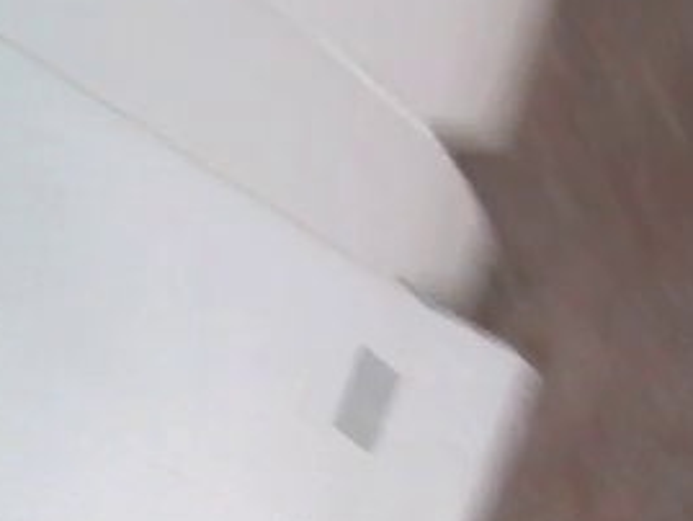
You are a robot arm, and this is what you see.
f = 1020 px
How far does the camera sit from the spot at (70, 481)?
I'd estimate 20.8 centimetres.
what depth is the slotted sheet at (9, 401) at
I'd estimate 20.2 centimetres.
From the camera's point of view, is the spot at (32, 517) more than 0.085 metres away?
Yes
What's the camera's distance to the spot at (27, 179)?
Around 20.4 centimetres.
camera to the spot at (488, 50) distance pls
Close to 29.7 centimetres.
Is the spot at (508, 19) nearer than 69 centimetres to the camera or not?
Yes
